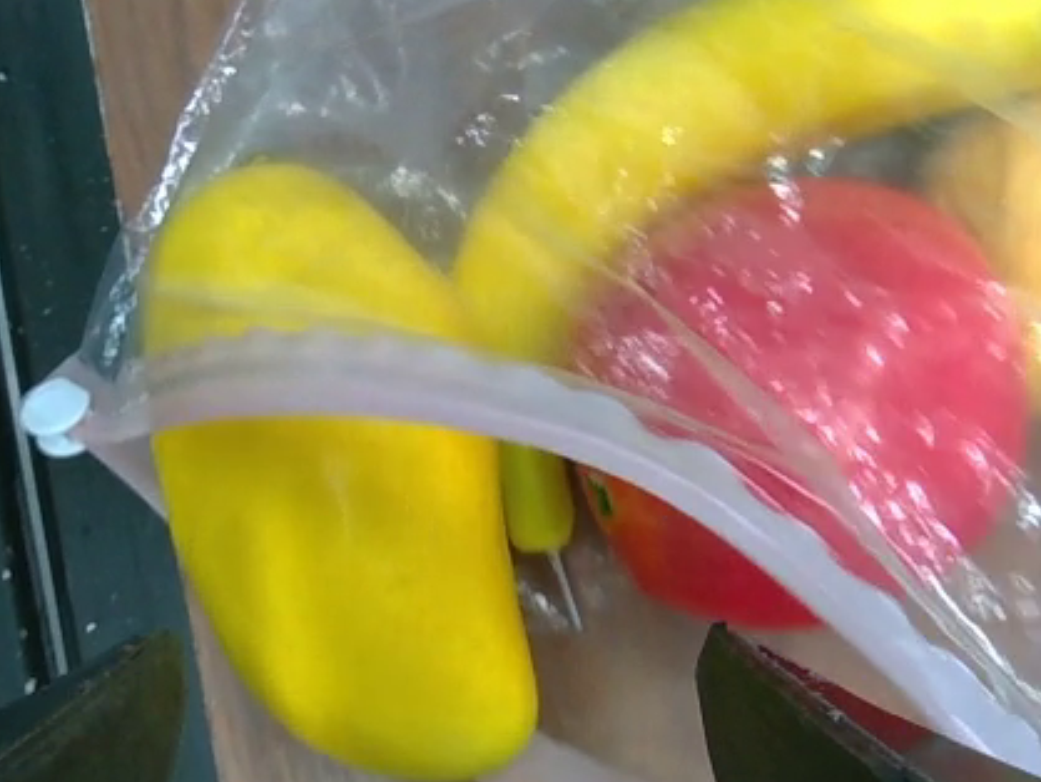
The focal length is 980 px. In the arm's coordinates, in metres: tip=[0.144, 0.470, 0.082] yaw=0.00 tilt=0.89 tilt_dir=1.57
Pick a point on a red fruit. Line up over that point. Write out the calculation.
Red fruit: at (803, 394)
Where the gripper would land: (440, 634)
Offset right in the image ≈ 0.063 m
Offset up in the image ≈ 0.041 m
Image right, in the arm's axes = (cos(yaw), sin(yaw)) = (cos(0.00), sin(0.00)) = (1.000, 0.000)
Image up, in the arm's axes = (-sin(yaw), cos(yaw)) = (0.000, 1.000)
Move = offset right * image right + offset up * image up = 0.063 * (1.000, 0.000) + 0.041 * (0.000, 1.000) = (0.063, 0.041) m
Target = tip + move = (0.144, 0.470) + (0.063, 0.041) = (0.207, 0.511) m
Distance to move = sqrt(0.063^2 + 0.041^2) = 0.075 m
Lined up before the move (within 0.02 m)? 0.075 >= 0.02, so no
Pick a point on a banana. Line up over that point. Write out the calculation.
Banana: at (803, 68)
Where the gripper would land: (440, 634)
Offset right in the image ≈ 0.067 m
Offset up in the image ≈ 0.103 m
Image right, in the arm's axes = (cos(yaw), sin(yaw)) = (cos(0.00), sin(0.00)) = (1.000, 0.000)
Image up, in the arm's axes = (-sin(yaw), cos(yaw)) = (0.000, 1.000)
Move = offset right * image right + offset up * image up = 0.067 * (1.000, 0.000) + 0.103 * (0.000, 1.000) = (0.067, 0.103) m
Target = tip + move = (0.144, 0.470) + (0.067, 0.103) = (0.211, 0.573) m
Distance to move = sqrt(0.067^2 + 0.103^2) = 0.123 m
Lined up before the move (within 0.02 m)? 0.123 >= 0.02, so no
